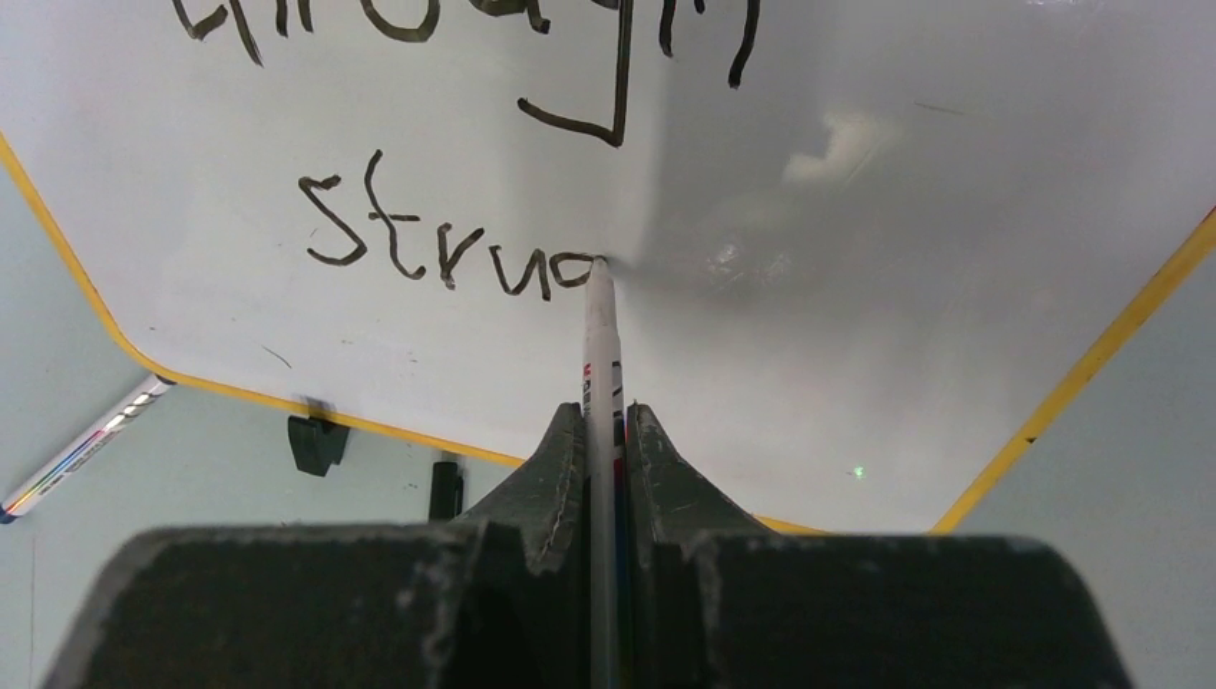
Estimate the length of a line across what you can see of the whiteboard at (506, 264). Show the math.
Physical span: about 35.2 cm
Endpoints: (69, 264), (1162, 264)
Apparent span = 1162 - 69 = 1093 px
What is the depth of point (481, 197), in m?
0.177
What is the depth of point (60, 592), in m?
0.288
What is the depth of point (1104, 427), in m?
0.265
